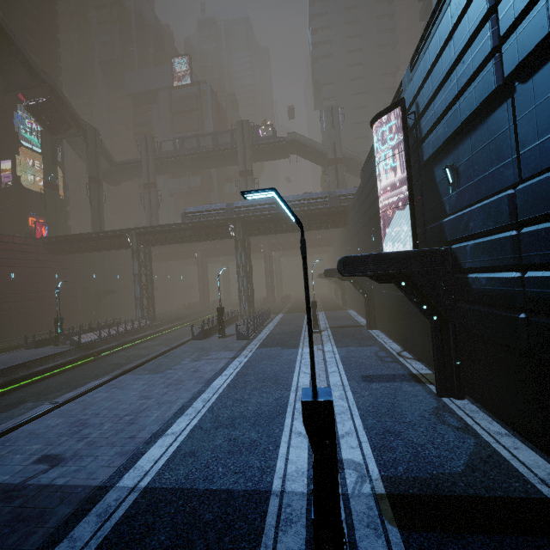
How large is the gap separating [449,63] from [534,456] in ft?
34.7

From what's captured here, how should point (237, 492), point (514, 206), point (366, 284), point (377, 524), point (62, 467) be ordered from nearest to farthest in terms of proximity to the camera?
1. point (377, 524)
2. point (237, 492)
3. point (514, 206)
4. point (62, 467)
5. point (366, 284)

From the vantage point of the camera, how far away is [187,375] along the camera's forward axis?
43.7 feet

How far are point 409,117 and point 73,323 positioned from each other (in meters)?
47.1

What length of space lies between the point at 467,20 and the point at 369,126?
182 ft

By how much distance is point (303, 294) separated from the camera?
78.6 meters

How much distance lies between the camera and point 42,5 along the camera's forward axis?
50.4m

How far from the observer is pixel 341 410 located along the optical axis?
875 centimetres

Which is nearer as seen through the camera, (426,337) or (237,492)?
(237,492)

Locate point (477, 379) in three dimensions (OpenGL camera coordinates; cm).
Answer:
(621, -320, -844)

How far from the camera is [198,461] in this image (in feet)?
22.1

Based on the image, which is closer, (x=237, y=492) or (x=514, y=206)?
(x=237, y=492)

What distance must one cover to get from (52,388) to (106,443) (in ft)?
40.1

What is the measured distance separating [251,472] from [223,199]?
60048 mm

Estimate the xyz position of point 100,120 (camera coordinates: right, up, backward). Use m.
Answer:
(-48.73, 42.98, -76.62)

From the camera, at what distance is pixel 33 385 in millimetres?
17172

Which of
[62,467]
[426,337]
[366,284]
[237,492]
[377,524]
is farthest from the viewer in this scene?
[366,284]

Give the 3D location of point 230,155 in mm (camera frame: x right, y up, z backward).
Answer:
(-7559, 20329, -46969)

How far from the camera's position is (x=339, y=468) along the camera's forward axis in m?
6.13

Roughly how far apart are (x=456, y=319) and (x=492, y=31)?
297 inches

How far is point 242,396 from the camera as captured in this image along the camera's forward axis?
34.1 feet

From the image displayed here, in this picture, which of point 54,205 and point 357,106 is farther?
point 357,106

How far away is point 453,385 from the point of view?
8938 mm
